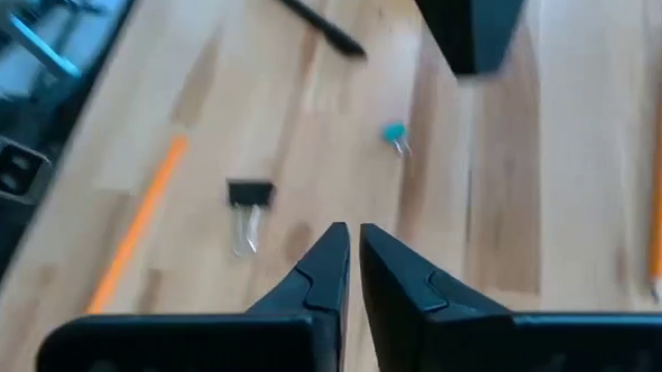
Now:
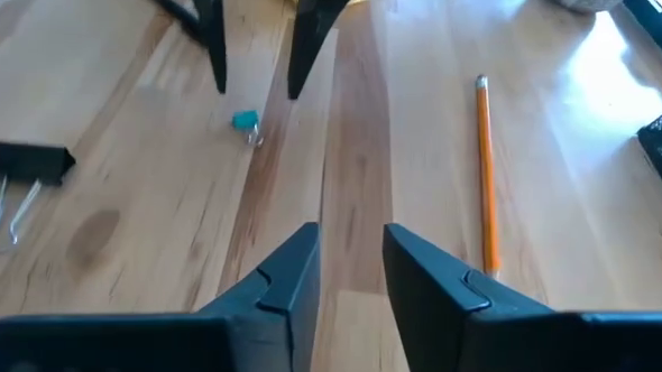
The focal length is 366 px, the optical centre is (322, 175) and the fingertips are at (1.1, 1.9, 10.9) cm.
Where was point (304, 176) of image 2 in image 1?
[451, 181]
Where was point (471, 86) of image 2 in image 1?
[657, 39]
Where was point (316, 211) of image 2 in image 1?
[464, 215]
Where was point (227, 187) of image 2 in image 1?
[385, 199]
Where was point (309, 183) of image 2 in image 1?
[455, 188]
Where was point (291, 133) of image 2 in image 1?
[435, 140]
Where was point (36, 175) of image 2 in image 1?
[254, 201]
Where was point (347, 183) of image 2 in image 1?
[493, 185]
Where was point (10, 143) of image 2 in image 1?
[237, 182]
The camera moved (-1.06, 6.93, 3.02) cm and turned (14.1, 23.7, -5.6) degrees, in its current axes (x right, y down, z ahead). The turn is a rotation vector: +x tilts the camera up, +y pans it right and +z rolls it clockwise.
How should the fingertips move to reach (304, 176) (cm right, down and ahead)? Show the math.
In image 1: (451, 181)
Lens distortion: small
With the camera's turn undone = (451, 181) rotated by (-14.1, -23.7, 5.6) degrees = (290, 277)
Disparity in y = 277 - 176 = 101 px
Pixels from centre = 277 - 175 = 102 px
Depth = (focal length · move down - pixels from centre · move ahead) / disparity = (366 · 6.93 - 102 · 3.02) / 101 = (2536.38 - 308.04) / 101 = 2228.34 / 101 = 22.1 cm
Right of the camera = (x - centre x) · depth / focal length = (304 - 322) · 22.1 / 366 = -1.1 cm
Down from the camera = (y - centre y) · depth / focal length = (176 - 175) · 22.1 / 366 = 0.1 cm
Offset = (right, down, depth) - fingertips = (-1.1, 0.1, 22.1) - (1.1, 1.9, 10.9) = (-2.2, -1.8, 11.2) cm
If I closed now, would that point be between the fingertips? no
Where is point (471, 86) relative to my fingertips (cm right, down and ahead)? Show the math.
In image 1: (657, 39)
Lens distortion: small
With the camera's turn undone = (657, 39) rotated by (-14.1, -23.7, 5.6) degrees = (443, 172)
Disparity in y = 172 - 86 = 86 px
Pixels from centre = 172 - 175 = -3 px
Depth = (focal length · move down - pixels from centre · move ahead) / disparity = (366 · 6.93 - (-3) · 3.02) / 86 = (2536.38 - (-9.06)) / 86 = 2545.44 / 86 = 29.6 cm
Right of the camera = (x - centre x) · depth / focal length = (471 - 322) · 29.6 / 366 = 12.1 cm
Down from the camera = (y - centre y) · depth / focal length = (86 - 175) · 29.6 / 366 = -7.2 cm
Offset = (right, down, depth) - fingertips = (12.1, -7.2, 29.6) - (1.1, 1.9, 10.9) = (11.0, -9.1, 18.7) cm
If I closed now, would that point be between the fingertips? no
